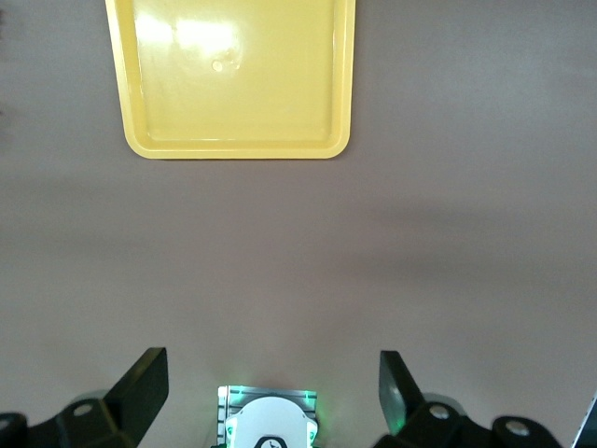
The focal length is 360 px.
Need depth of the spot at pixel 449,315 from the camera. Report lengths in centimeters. 66.9 cm
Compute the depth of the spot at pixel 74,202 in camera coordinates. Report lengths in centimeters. 58.9 cm
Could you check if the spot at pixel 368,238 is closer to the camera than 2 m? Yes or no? yes
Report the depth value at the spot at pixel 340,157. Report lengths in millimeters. 574 mm
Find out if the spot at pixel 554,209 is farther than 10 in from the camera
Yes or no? yes
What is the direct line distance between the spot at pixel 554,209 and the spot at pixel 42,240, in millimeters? 872 mm
